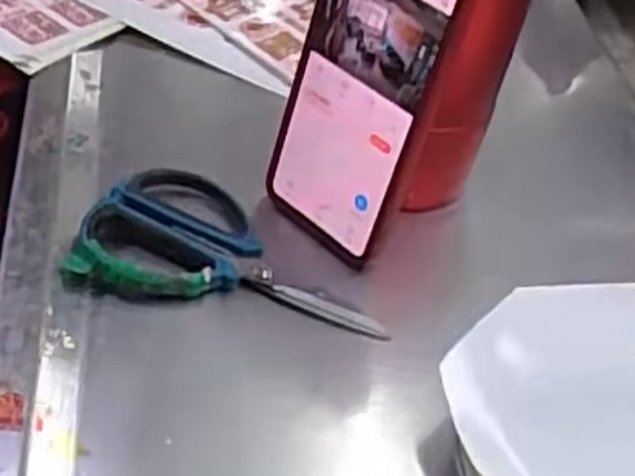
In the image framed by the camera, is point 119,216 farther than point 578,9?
No

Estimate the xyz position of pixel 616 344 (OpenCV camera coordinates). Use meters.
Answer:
(0.142, 0.051, 0.449)

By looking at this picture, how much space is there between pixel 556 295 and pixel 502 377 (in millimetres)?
55

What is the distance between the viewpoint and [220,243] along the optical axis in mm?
495

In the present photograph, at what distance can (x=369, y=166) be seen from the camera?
19.03 inches

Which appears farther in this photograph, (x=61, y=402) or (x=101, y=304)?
(x=101, y=304)

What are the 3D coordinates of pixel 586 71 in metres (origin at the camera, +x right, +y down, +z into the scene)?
(0.242, -0.150, 0.841)

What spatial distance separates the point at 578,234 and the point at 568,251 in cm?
1.3

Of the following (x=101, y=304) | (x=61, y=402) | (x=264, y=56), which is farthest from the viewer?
(x=264, y=56)

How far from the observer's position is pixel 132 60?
65.0 centimetres

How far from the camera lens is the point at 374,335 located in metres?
0.475

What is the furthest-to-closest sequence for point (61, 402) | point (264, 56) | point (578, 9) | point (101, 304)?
point (578, 9) > point (264, 56) > point (101, 304) > point (61, 402)

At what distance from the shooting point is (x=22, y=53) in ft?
1.968

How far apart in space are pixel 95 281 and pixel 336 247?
5.12 inches

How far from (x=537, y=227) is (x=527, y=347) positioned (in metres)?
0.163

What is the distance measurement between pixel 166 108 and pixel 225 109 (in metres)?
0.044

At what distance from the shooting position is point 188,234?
498mm

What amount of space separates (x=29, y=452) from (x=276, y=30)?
37.6 cm

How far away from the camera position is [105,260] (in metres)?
0.479

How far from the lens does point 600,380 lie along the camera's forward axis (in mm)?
438

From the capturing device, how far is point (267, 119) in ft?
2.093

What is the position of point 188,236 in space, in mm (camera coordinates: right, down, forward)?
(-68, -1, 497)

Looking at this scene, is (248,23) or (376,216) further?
(248,23)
